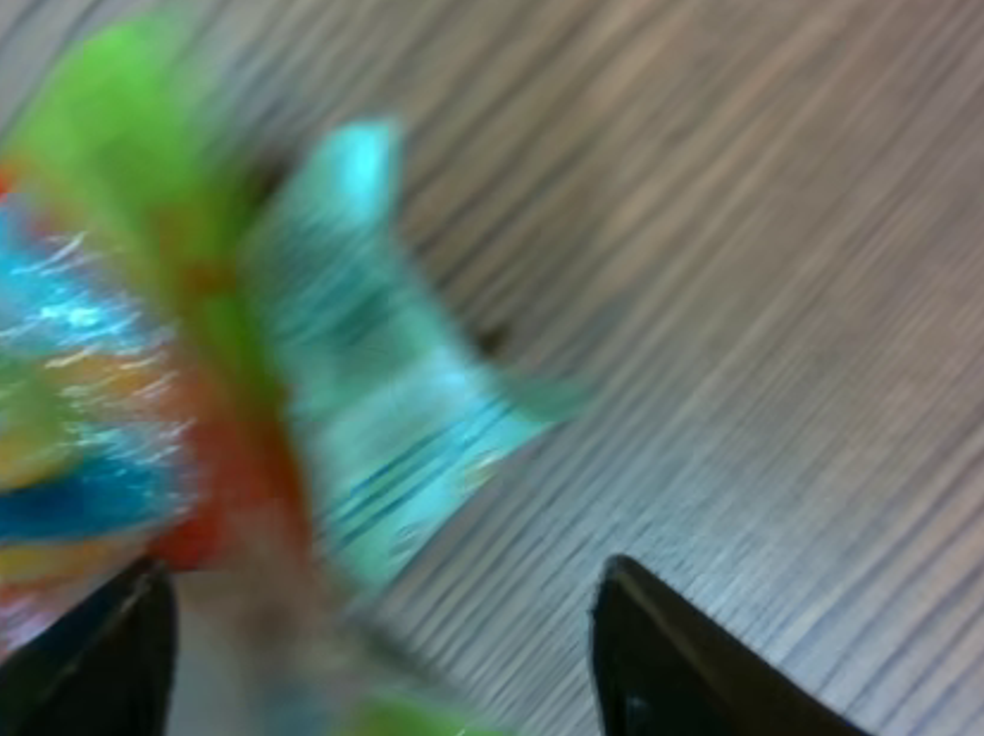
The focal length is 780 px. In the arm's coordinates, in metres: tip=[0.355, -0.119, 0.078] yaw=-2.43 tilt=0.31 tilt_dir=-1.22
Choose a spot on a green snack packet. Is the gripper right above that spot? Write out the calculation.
Green snack packet: at (406, 420)
Spot straight below the gripper: (342, 419)
Offset right in the image ≈ 0.014 m
Offset up in the image ≈ 0.000 m
Image right, in the arm's axes = (cos(yaw), sin(yaw)) = (cos(-2.43), sin(-2.43)) = (-0.757, -0.653)
Image up, in the arm's axes = (-sin(yaw), cos(yaw)) = (0.653, -0.757)
Move = offset right * image right + offset up * image up = 0.014 * (-0.757, -0.653) + 0.000 * (0.653, -0.757) = (-0.011, -0.009) m
Goal = tip + move = (0.355, -0.119) + (-0.011, -0.009) = (0.344, -0.128) m
Length of the move = sqrt((-0.011)^2 + (-0.009)^2) = 0.014 m
Lined up (within 0.02 m)? 0.014 < 0.02, so yes
